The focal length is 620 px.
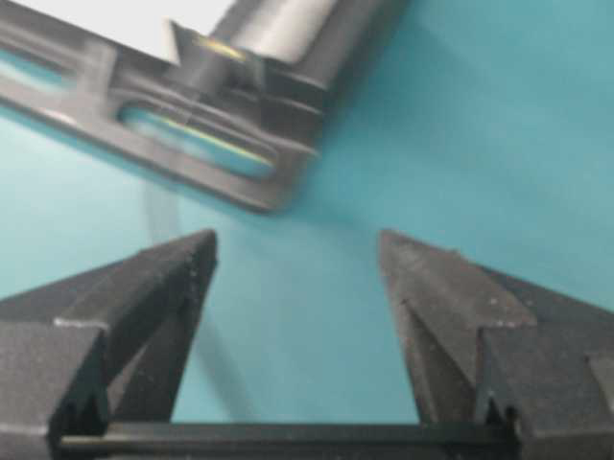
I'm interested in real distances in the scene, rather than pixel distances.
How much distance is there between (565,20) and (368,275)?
19.1 centimetres

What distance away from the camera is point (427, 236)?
0.856 feet

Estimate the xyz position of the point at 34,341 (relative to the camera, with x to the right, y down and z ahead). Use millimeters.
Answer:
(-35, 14, 81)

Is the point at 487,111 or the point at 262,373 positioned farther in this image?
the point at 487,111

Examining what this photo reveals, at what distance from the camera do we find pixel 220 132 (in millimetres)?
277

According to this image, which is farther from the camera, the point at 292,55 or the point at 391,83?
the point at 391,83

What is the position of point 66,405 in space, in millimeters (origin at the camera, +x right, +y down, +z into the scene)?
(-28, 20, 74)

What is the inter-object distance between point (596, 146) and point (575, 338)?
232 millimetres

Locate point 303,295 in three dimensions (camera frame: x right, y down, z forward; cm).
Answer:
(0.0, 2.3, 24.5)

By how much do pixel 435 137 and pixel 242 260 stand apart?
0.108 m

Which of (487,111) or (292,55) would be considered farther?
(487,111)

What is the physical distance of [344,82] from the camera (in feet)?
0.849

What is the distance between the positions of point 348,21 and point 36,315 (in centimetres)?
20.3

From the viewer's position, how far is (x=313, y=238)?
0.259 meters

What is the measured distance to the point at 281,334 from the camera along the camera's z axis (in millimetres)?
237

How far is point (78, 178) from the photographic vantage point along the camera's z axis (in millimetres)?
271

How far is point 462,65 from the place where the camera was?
313mm

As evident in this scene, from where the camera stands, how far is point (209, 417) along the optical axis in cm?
22.1

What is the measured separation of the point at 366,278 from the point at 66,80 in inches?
6.73

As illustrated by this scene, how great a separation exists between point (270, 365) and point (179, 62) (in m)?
0.125

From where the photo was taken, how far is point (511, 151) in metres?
0.285
